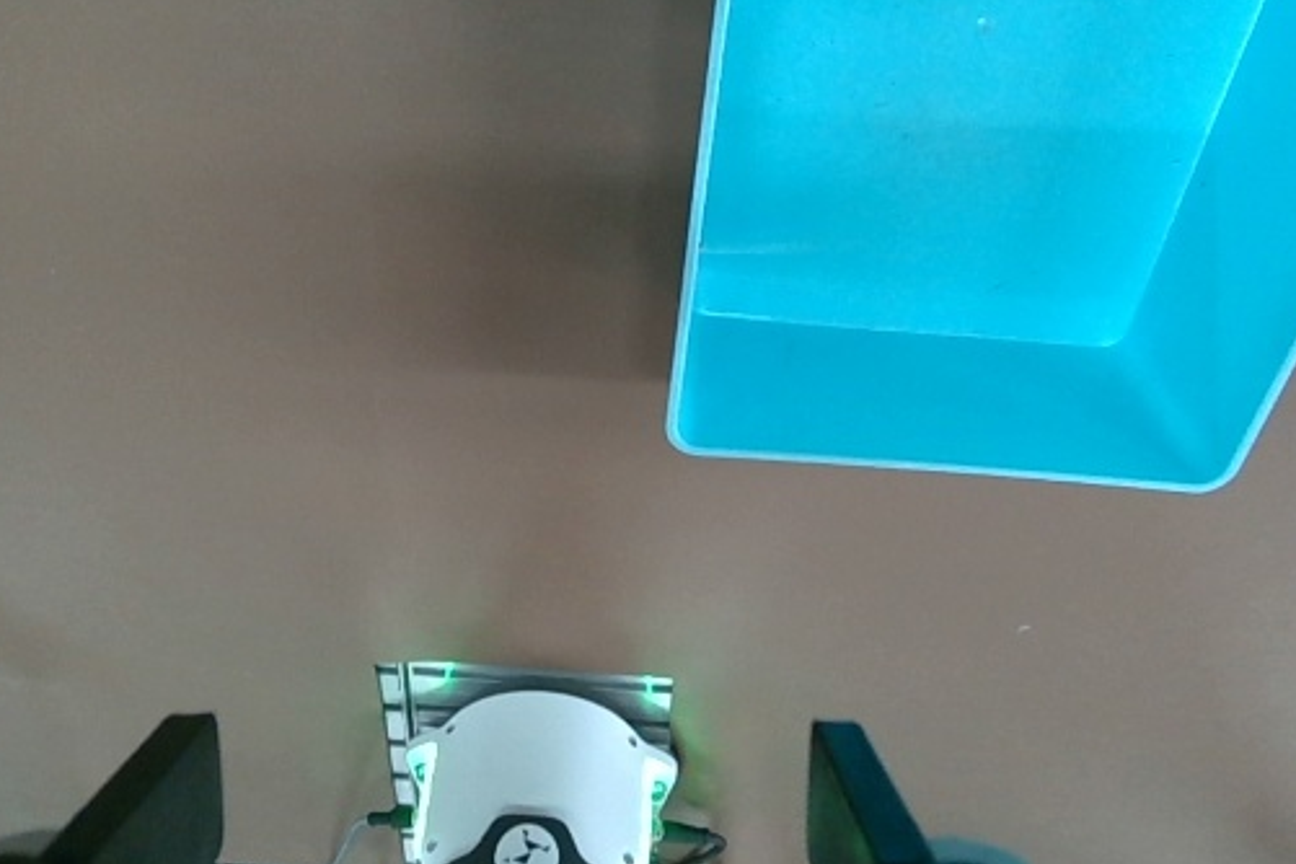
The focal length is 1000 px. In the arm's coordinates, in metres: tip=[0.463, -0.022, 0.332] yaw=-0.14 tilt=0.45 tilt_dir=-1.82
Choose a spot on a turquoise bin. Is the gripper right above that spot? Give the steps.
Turquoise bin: pixel (1059, 94)
Spot straight below the gripper: (598, 114)
Offset right in the image ≈ 0.198 m
Offset up in the image ≈ 0.013 m
Image right, in the arm's axes = (cos(yaw), sin(yaw)) = (cos(-0.14), sin(-0.14)) = (0.990, -0.140)
Image up, in the arm's axes = (-sin(yaw), cos(yaw)) = (0.140, 0.990)
Move = offset right * image right + offset up * image up = 0.198 * (0.990, -0.140) + 0.013 * (0.140, 0.990) = (0.198, -0.015) m
New position = tip + move = (0.463, -0.022) + (0.198, -0.015) = (0.661, -0.037) m
Distance to move = sqrt(0.198^2 + (-0.015)^2) = 0.199 m
Lined up (within 0.02 m)? 0.199 >= 0.02, so no
